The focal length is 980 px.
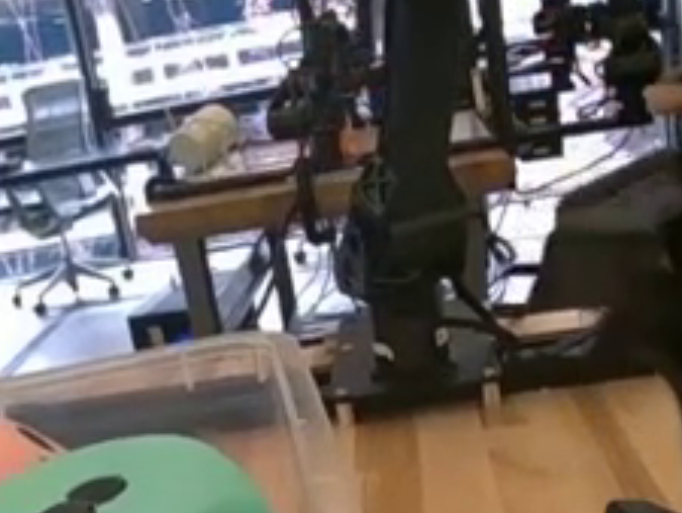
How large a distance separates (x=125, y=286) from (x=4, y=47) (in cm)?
116.5

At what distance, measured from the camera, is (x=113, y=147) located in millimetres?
4389

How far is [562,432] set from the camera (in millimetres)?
651

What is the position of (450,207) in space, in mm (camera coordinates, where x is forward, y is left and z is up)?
(687, -73, 32)

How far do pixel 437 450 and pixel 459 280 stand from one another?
0.475 ft

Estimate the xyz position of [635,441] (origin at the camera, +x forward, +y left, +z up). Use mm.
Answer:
(619, -183, -117)

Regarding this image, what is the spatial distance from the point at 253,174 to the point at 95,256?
246.5cm

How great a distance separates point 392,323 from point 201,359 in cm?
30.5

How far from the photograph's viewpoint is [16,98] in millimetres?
4339

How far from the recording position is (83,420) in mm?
446

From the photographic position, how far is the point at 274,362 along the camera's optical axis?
426 millimetres

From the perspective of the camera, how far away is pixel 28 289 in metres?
4.454

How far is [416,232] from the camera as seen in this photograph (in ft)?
2.252

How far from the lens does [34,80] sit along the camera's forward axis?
433.3 centimetres

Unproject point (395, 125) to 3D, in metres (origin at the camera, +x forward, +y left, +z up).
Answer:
(0.644, -0.033, 0.081)

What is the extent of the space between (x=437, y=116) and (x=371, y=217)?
8.4 cm

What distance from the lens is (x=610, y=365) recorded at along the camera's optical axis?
72.6 cm
